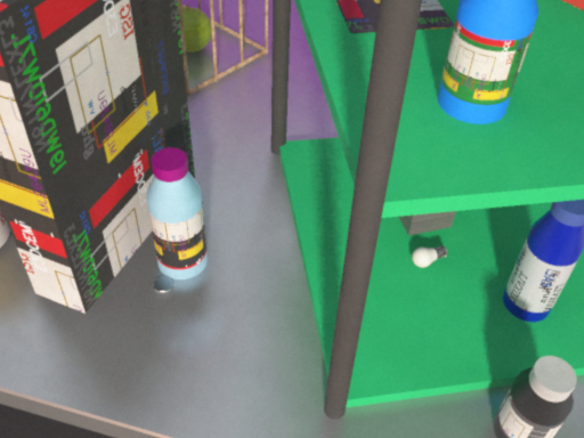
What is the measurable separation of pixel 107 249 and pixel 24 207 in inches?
4.01

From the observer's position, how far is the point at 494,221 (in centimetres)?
67.5

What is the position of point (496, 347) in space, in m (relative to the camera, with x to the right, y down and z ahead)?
(0.181, 0.113, 0.568)

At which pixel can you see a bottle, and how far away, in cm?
(548, 259), 52.9 cm

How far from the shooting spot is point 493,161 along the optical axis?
1.286ft

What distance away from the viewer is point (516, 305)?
1.913 feet

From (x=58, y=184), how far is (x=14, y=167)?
34 millimetres

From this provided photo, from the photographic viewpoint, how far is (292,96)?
0.840 meters

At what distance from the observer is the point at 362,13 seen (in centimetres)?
51.3

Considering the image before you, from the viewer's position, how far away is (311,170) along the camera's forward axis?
2.368 feet

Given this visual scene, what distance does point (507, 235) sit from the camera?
66.2cm

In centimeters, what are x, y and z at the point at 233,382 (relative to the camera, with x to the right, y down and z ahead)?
(-5.0, 13.9, 55.1)

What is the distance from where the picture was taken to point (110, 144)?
0.543 meters
